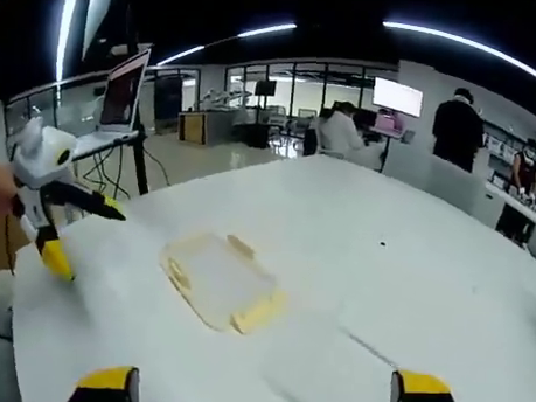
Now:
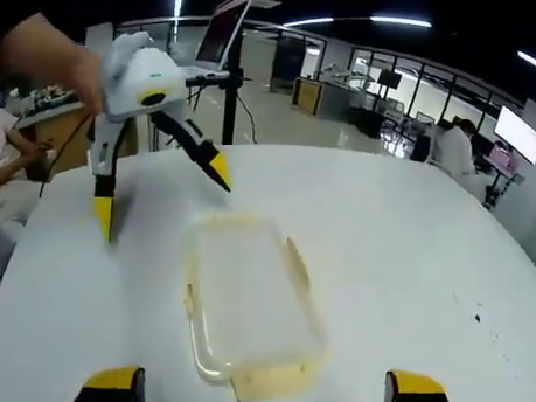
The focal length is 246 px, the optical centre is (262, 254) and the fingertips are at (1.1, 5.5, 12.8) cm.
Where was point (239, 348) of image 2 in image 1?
[226, 305]
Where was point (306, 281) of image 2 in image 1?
[249, 253]
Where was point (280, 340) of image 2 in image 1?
[250, 291]
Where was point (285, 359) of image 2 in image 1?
[258, 299]
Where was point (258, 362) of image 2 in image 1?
[242, 306]
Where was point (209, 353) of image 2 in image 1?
[209, 313]
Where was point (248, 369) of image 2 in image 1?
[238, 312]
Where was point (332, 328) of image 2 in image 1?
[278, 274]
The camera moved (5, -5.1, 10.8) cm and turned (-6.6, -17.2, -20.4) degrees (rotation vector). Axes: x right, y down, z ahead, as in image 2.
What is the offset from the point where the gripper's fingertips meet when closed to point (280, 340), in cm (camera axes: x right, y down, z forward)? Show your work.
In image 1: (250, 291)
Lens distortion: small
Without the rotation = (250, 291) rotated by (6.6, 17.2, 20.4) degrees = (316, 270)
Shift in y = 270 - 340 = -70 px
Pixels from centre = 270 - 254 = 16 px
Depth = (focal length * move down - pixels from centre * move ahead) / shift = (246 * (-5.1) - 16 * 10.8) / (-70) = (-1254.6 - 172.8) / (-70) = -1427.4 / (-70) = 20.4 cm
Right of the camera: about 1.6 cm
Down from the camera: about 7.5 cm
From the fingertips = (right, down, depth) - fingertips = (1.6, 7.5, 20.4) - (1.1, 5.5, 12.8) = (0.5, 2.0, 7.6) cm
Is that point where the fingertips would close? no
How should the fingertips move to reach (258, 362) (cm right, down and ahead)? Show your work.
In image 1: (242, 306)
Lens distortion: too large to triangulate
Depth by eye: about 17.8 cm
Right of the camera: about -0.3 cm
Down from the camera: about 8.4 cm
From the fingertips = (right, down, depth) - fingertips = (-0.3, 8.4, 17.8) - (1.1, 5.5, 12.8) = (-1.4, 2.9, 5.0) cm
Is that point where the fingertips would close? no
